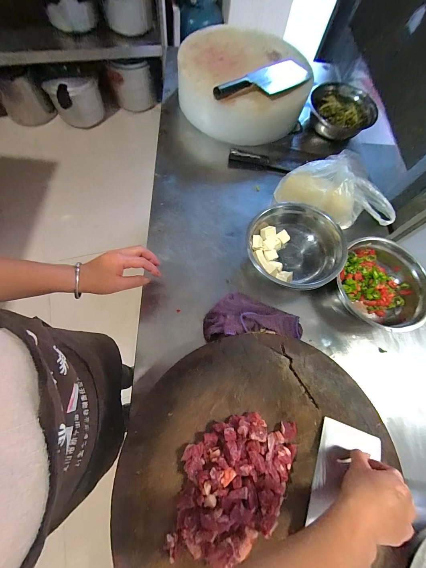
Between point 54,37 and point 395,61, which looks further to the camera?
point 54,37

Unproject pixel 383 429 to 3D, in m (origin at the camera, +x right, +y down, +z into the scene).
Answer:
(0.289, 0.245, 0.401)

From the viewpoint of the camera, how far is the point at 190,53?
617 mm

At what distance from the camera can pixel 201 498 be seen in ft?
1.075

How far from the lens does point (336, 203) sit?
502 mm

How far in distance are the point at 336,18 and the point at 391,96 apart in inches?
16.21

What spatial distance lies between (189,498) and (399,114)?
107.7 centimetres

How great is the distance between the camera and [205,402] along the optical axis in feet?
1.281

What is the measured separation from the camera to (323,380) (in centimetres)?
41.6

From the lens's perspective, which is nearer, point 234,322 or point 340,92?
point 234,322

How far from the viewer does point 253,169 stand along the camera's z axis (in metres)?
0.670

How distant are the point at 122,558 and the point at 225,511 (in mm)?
147

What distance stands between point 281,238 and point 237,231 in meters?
0.104

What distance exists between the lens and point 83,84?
1485 millimetres

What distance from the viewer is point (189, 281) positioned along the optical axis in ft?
1.695

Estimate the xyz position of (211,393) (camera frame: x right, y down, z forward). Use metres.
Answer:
(-0.003, 0.183, 0.396)

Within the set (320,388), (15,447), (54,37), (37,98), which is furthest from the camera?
(37,98)

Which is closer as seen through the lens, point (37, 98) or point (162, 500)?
point (162, 500)

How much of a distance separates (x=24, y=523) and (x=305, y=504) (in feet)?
1.224

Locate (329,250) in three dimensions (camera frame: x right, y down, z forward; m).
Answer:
(0.236, -0.068, 0.482)

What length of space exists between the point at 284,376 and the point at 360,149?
76.1 centimetres

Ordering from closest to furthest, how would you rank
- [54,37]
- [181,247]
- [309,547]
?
[309,547], [181,247], [54,37]

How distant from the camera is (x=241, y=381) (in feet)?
1.343
